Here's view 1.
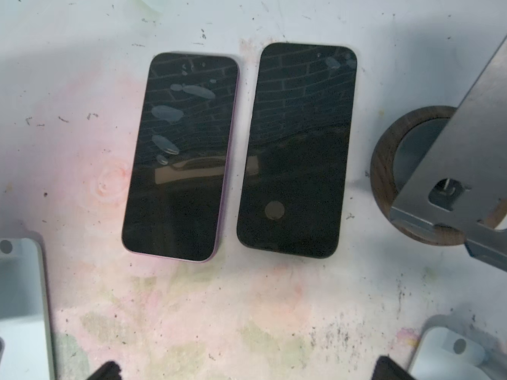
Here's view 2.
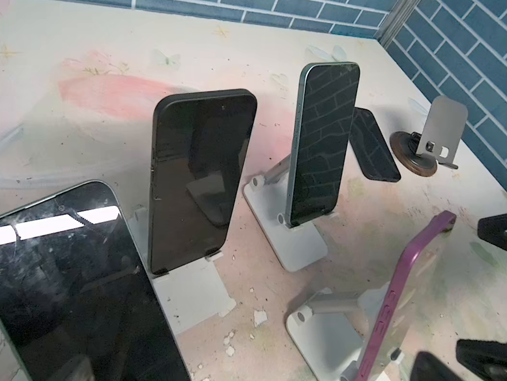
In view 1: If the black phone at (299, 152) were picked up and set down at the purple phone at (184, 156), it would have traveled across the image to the left.
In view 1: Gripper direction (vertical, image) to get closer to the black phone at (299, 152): up.
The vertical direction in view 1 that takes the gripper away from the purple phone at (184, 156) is down.
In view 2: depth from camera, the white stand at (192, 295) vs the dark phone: farther
